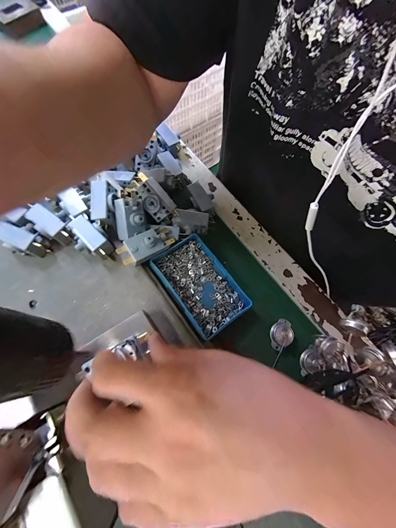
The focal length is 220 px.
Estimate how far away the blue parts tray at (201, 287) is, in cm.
27.6
